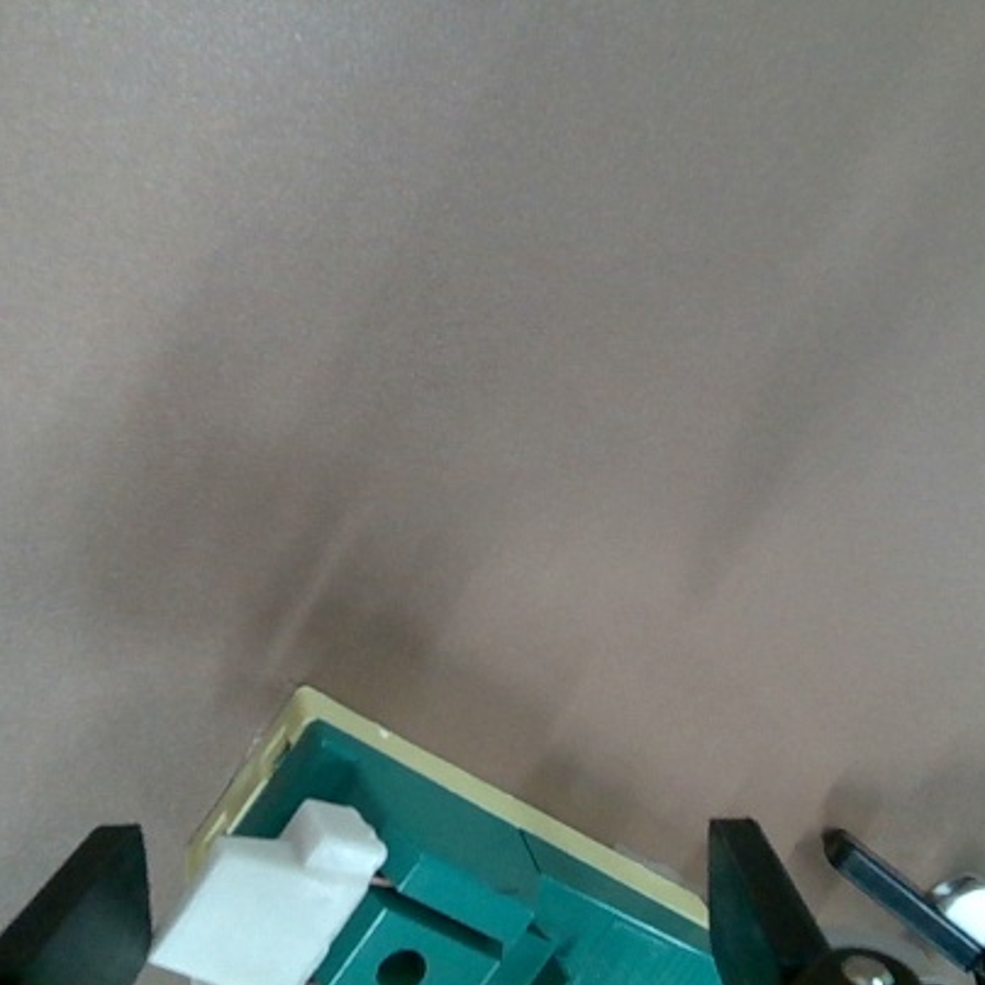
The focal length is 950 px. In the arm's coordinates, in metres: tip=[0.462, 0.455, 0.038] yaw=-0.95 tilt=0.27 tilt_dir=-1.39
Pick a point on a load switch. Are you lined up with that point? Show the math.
Load switch: at (442, 939)
Spot straight below the gripper: (431, 837)
Offset right in the picture ≈ 0.000 m
Offset up in the picture ≈ -0.016 m
Picture right, in the arm's axes = (cos(yaw), sin(yaw)) = (cos(-0.95), sin(-0.95)) = (0.582, -0.813)
Picture up, in the arm's axes = (-sin(yaw), cos(yaw)) = (0.813, 0.582)
Move = offset right * picture right + offset up * picture up = 0.000 * (0.582, -0.813) + (-0.016) * (0.813, 0.582) = (-0.013, -0.009) m
Goal = tip + move = (0.462, 0.455) + (-0.013, -0.009) = (0.449, 0.446) m
Length of the move = sqrt((-0.013)^2 + (-0.009)^2) = 0.016 m
Lined up (within 0.02 m)? 0.016 < 0.02, so yes
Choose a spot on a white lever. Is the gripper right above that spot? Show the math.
White lever: at (269, 930)
Spot straight below the gripper: (431, 837)
Offset right in the picture ≈ -0.029 m
Offset up in the picture ≈ -0.006 m
Picture right, in the arm's axes = (cos(yaw), sin(yaw)) = (cos(-0.95), sin(-0.95)) = (0.582, -0.813)
Picture up, in the arm's axes = (-sin(yaw), cos(yaw)) = (0.813, 0.582)
Move = offset right * picture right + offset up * picture up = -0.029 * (0.582, -0.813) + (-0.006) * (0.813, 0.582) = (-0.022, 0.020) m
Goal = tip + move = (0.462, 0.455) + (-0.022, 0.020) = (0.440, 0.475) m
Length of the move = sqrt((-0.022)^2 + 0.020^2) = 0.030 m
Lined up (within 0.02 m)? 0.030 >= 0.02, so no
